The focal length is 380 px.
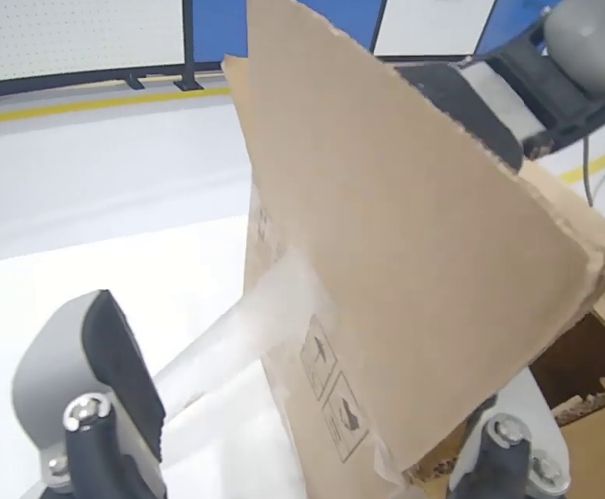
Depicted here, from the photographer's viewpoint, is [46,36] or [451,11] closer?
[46,36]

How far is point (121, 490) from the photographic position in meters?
0.056

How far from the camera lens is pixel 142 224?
1.329 meters

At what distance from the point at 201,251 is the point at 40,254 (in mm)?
173

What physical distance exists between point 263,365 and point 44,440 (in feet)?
0.883

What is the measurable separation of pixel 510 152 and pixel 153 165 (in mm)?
1684

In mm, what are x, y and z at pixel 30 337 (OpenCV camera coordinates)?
(-250, 79, 322)

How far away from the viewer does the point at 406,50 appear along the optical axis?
314.7 cm

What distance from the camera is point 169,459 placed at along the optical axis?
266mm

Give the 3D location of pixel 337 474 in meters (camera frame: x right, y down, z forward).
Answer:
(0.021, 0.130, 0.200)

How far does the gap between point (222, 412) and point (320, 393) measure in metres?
0.140

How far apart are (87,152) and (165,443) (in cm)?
167.6

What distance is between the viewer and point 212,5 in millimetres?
2143

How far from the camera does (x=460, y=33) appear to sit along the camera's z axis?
3373mm

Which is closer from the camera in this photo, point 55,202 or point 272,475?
point 272,475

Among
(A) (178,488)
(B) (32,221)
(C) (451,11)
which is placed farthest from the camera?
(C) (451,11)

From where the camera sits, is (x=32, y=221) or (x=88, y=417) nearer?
(x=88, y=417)

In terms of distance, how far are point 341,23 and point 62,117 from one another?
6.098 feet

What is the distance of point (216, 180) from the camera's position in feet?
5.286

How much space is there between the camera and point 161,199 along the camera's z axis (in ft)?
4.775

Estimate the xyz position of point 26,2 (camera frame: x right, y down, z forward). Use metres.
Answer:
(-1.214, -1.086, 1.671)

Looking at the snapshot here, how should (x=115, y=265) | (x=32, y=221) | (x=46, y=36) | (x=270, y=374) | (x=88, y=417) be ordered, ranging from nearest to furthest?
(x=88, y=417) < (x=270, y=374) < (x=115, y=265) < (x=32, y=221) < (x=46, y=36)

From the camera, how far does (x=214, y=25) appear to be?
2211 millimetres
